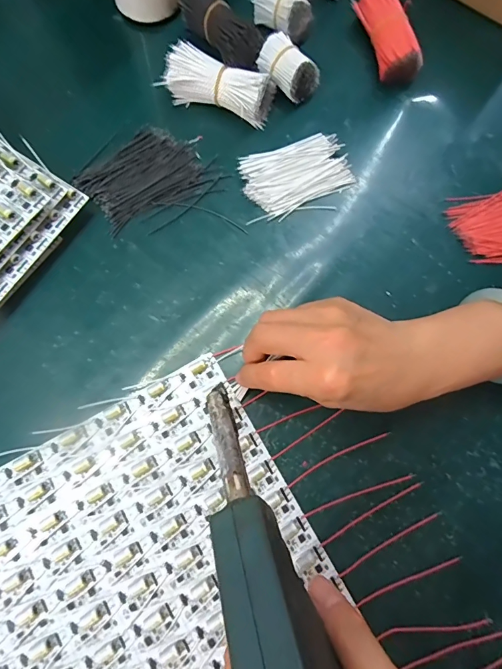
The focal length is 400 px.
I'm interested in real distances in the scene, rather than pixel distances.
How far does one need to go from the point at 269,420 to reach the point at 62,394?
158 millimetres

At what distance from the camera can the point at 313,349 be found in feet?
0.796

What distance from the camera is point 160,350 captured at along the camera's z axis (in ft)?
1.032

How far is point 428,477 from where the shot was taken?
0.296 meters

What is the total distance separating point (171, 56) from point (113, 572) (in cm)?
40.7

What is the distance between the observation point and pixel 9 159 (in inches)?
12.04

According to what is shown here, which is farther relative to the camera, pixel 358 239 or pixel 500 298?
pixel 358 239

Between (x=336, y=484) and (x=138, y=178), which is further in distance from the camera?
(x=138, y=178)

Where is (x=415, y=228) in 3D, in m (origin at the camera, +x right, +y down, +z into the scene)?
(0.143, -0.093, 0.345)

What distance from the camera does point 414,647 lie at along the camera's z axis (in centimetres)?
26.4

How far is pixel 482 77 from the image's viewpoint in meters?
0.377

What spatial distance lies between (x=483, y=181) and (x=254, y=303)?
0.237 metres

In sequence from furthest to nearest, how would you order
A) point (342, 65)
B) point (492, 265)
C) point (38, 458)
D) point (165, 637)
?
1. point (342, 65)
2. point (492, 265)
3. point (38, 458)
4. point (165, 637)

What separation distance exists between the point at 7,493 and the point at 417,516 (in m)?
0.294

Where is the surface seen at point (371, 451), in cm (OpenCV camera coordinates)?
(9.1, 8.8, 30.1)

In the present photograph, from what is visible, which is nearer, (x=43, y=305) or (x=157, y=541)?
(x=157, y=541)

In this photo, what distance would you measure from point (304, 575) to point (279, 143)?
1.156 ft

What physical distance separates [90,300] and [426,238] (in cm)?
28.8

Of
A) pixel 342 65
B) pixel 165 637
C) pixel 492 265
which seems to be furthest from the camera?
pixel 342 65

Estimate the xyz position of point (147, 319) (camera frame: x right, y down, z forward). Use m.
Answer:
(-0.083, -0.012, 0.321)

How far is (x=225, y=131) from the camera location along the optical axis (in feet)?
1.184

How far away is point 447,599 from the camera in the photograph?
27.6 centimetres

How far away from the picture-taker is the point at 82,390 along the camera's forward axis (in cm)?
30.2
